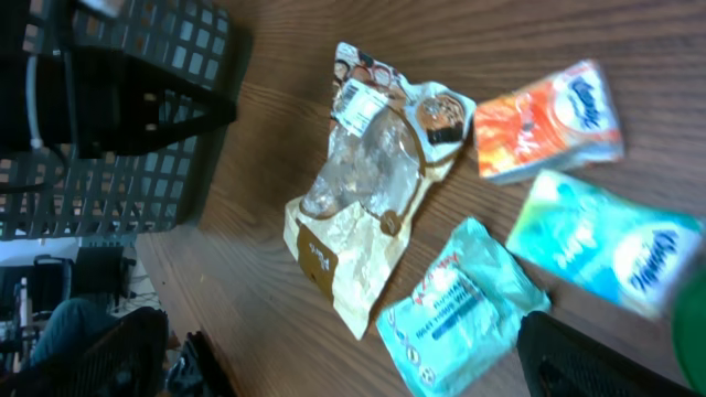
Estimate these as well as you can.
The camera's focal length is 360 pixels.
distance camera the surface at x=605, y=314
Depth: 0.195 metres.
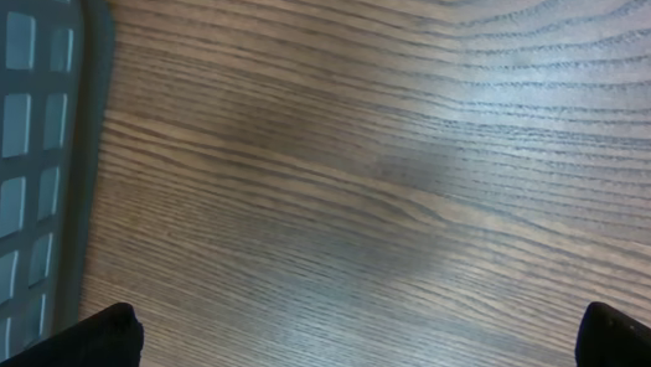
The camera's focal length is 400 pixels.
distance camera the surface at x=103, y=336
Depth: 0.079 metres.
